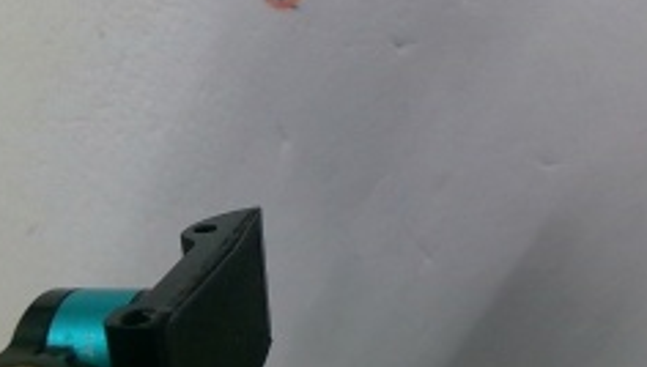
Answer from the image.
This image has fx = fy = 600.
In this photo, of the spot at pixel (234, 195) and the spot at pixel (6, 302), the one closer to the camera is the spot at pixel (234, 195).
Seen from the camera, the spot at pixel (146, 75) lies at a depth of 15.6 cm.
The z-distance from the camera to the spot at pixel (349, 4) is 13.8 cm.
From the lens, the spot at pixel (206, 154) is about 15.5 cm away.
From the look of it, the spot at pixel (154, 349) is 6.9 cm from the camera.
The camera sees the spot at pixel (108, 99) at a depth of 16.0 cm.
A straight line from the spot at pixel (349, 4) to the spot at pixel (146, 75) would be 5.4 cm long.
